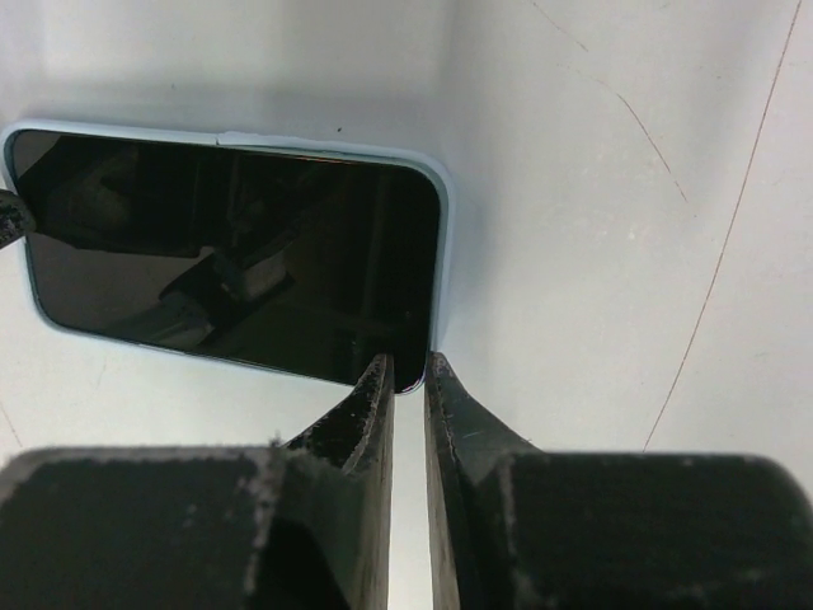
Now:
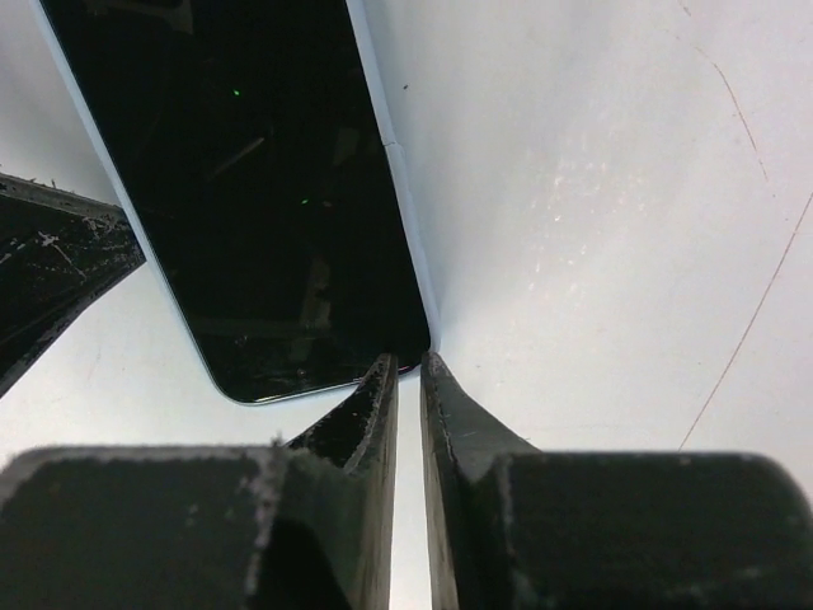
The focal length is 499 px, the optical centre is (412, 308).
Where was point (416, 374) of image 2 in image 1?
hidden
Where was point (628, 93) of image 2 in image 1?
[539, 124]
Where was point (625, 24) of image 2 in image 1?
[529, 63]
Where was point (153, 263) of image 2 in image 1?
moved
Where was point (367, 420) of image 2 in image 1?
on the gripper
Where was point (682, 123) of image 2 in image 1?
[594, 150]
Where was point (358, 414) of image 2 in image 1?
on the gripper
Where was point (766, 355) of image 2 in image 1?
[711, 375]
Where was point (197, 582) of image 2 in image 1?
on the gripper
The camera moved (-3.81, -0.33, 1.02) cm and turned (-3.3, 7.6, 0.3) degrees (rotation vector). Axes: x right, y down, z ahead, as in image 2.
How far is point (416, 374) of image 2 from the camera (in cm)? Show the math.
Match in image 1: hidden, so can't triangulate
Depth by eye ~ 15.7 cm
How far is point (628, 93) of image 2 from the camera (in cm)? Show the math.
Match in image 1: (539, 124)
Lens distortion: small
With the camera's turn undone = (539, 124) rotated by (3.3, -7.6, -0.3) degrees = (471, 95)
Disparity in x = 471 - 628 = -157 px
Pixels from centre = 471 - 412 = 59 px
Depth = (focal length * move right - pixels from centre * move ahead) / disparity = (499 * (-3.81) - 59 * 1.02) / (-157) = (-1901.19 - 60.18) / (-157) = -1961.37 / (-157) = 12.5 cm
